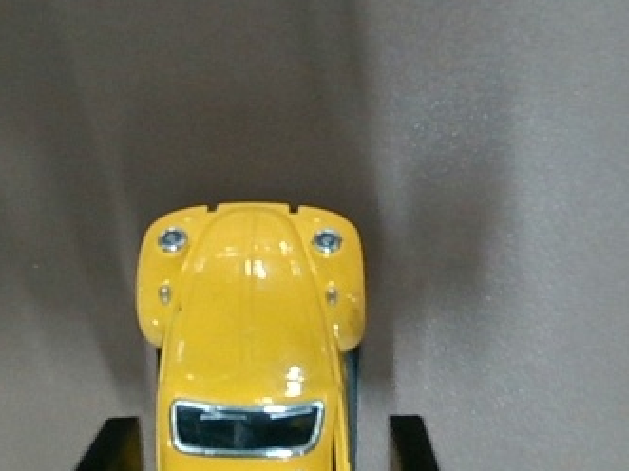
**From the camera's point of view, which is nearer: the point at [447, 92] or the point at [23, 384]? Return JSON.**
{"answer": "point at [447, 92]"}

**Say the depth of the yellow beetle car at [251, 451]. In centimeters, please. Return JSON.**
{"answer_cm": 13.4}

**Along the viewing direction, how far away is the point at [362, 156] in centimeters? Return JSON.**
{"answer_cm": 15.4}

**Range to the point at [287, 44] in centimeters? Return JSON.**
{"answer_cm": 14.6}

